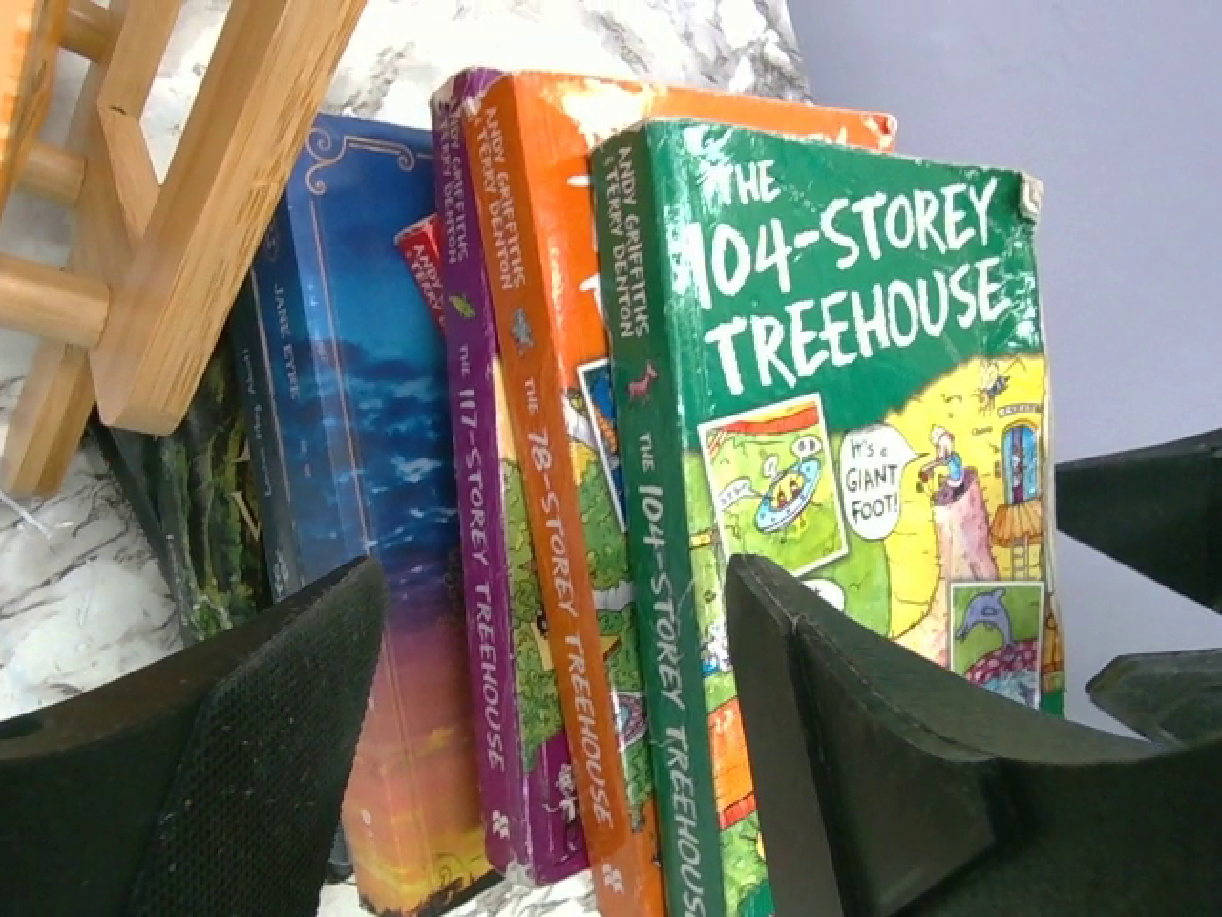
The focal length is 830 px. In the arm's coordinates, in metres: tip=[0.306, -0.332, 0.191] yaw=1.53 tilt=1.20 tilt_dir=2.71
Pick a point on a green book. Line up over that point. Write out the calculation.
Green book: at (820, 266)
Going straight down, the gripper lands at: (226, 587)
Gap right in the image ≈ 0.063 m
Gap up in the image ≈ 0.071 m
Image right, in the arm's axes = (cos(yaw), sin(yaw)) = (cos(1.53), sin(1.53)) = (0.041, 0.999)
Image up, in the arm's axes = (-sin(yaw), cos(yaw)) = (-0.999, 0.041)
Move = gap right × image right + gap up × image up = 0.063 × (0.041, 0.999) + 0.071 × (-0.999, 0.041) = (-0.068, 0.066) m
New position = tip + move = (0.306, -0.332) + (-0.068, 0.066) = (0.238, -0.266) m
Distance to move = √((-0.068)² + 0.066²) = 0.095 m
Lined up to begin with (within 0.02 m)? 0.095 ≥ 0.02, so no
